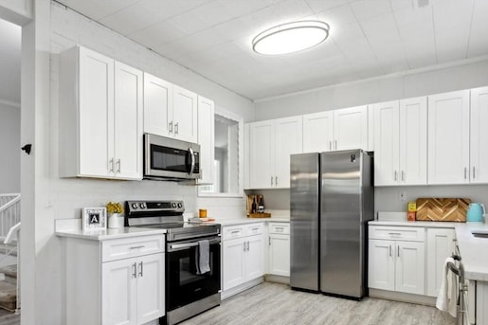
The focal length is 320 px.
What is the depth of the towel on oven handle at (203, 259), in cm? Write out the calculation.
Opposite edges: (202, 240), (203, 274)
Physical span: about 34.5 cm
Apparent span = sqrt((203 - 202)^2 + (274 - 240)^2) = 34 px
Depth = focal length * physical span / apparent span = 320 * 34.5 / 34 = 324.7 cm
